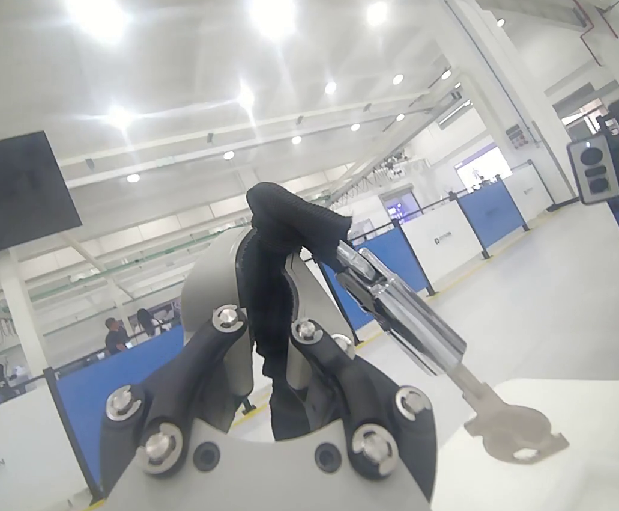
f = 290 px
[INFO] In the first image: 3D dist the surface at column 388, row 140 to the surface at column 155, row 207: 5.30 metres
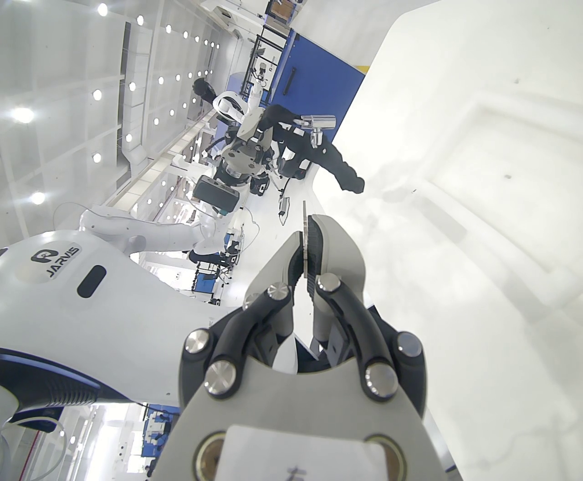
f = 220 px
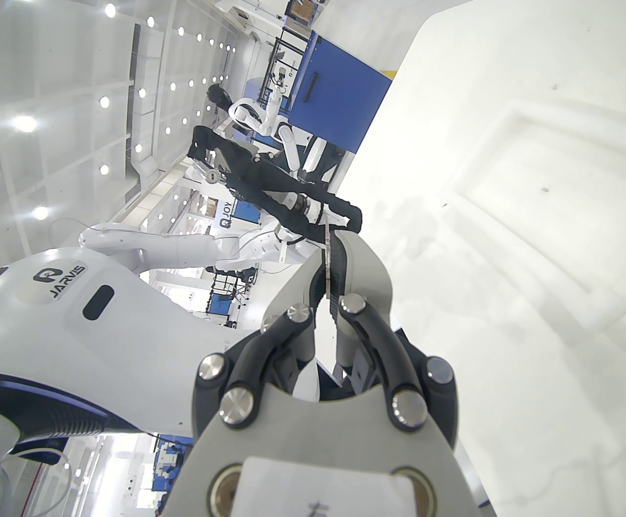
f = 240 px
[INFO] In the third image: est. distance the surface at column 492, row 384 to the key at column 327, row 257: 0.29 metres
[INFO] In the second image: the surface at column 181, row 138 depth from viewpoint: 5.77 metres
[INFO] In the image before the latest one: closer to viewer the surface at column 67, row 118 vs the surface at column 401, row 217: The surface at column 401, row 217
